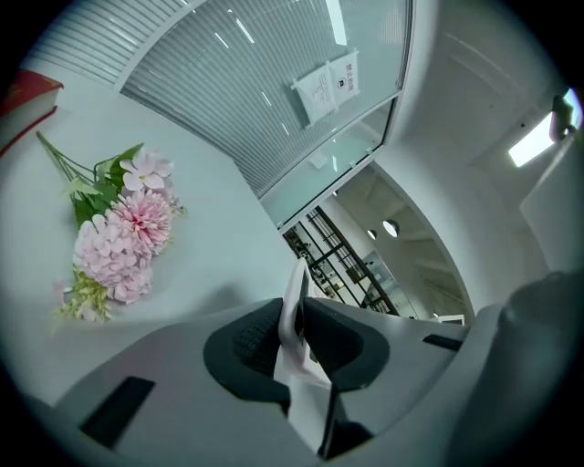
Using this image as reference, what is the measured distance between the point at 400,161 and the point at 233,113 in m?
2.506

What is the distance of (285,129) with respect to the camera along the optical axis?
29.47 inches

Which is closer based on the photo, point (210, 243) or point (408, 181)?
point (210, 243)

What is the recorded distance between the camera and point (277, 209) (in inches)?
78.13

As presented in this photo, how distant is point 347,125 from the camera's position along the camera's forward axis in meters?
0.967

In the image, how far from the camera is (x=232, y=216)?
332mm

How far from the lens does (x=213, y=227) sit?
250 mm

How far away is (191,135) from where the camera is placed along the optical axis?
1.343 ft

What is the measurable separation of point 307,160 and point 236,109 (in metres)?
0.738

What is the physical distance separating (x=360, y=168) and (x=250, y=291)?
2343 millimetres

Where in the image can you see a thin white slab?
[295,305]

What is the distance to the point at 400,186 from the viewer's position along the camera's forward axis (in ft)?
5.871

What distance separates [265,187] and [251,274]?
3.367ft

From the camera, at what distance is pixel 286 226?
2.211 m

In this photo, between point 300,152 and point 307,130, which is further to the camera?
point 300,152

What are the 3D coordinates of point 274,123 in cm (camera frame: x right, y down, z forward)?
(-10.4, -64.7, 67.9)

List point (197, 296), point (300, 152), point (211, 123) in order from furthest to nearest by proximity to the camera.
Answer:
1. point (300, 152)
2. point (211, 123)
3. point (197, 296)

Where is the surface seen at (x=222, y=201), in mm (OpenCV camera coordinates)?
(-185, -87, 339)
